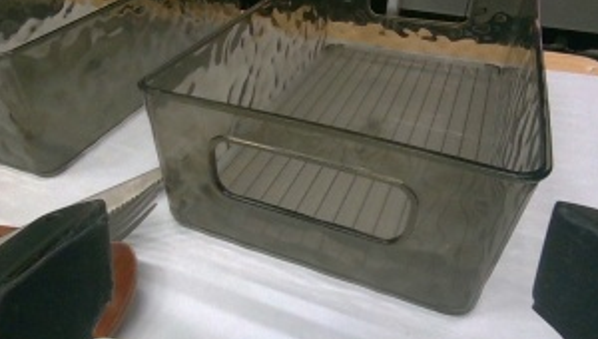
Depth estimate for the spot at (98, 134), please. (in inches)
approx. 11.0 in
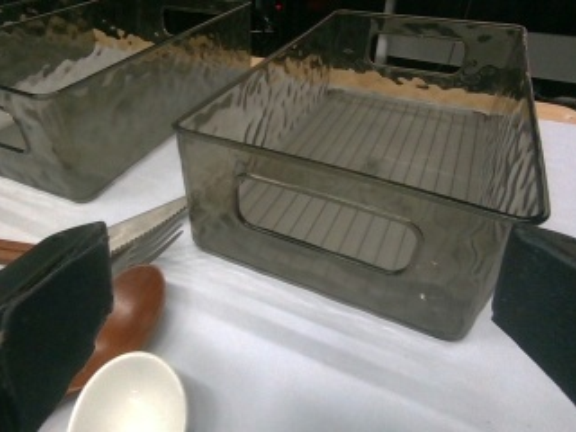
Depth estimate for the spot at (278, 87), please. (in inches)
approx. 11.0 in
